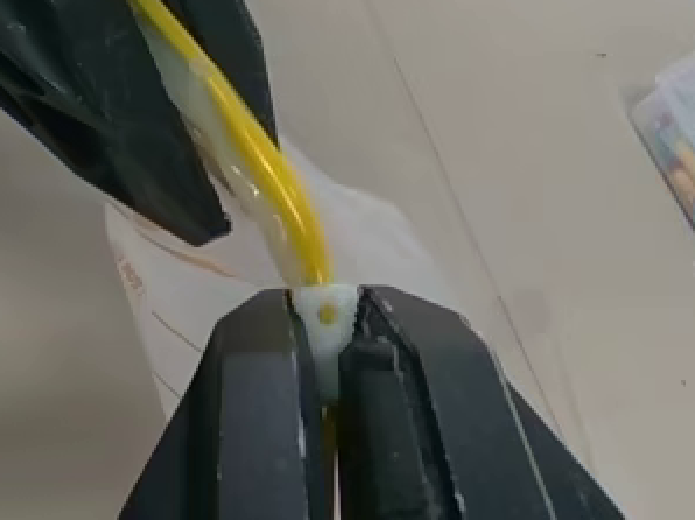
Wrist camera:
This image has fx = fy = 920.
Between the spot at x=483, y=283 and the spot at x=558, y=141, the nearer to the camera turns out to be the spot at x=483, y=283.
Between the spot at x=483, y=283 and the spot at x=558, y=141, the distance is 12 cm.
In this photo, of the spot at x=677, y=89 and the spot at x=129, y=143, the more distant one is the spot at x=677, y=89.
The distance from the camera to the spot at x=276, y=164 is 10 cm.
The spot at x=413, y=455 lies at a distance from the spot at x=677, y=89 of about 50 cm.
